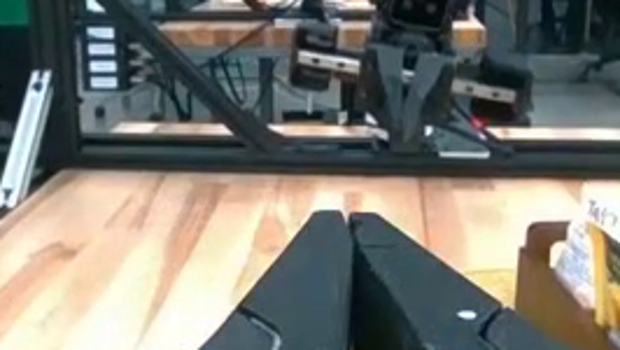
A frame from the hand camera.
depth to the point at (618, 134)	901 mm
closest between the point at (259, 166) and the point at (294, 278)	the point at (294, 278)
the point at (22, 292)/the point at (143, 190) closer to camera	the point at (22, 292)
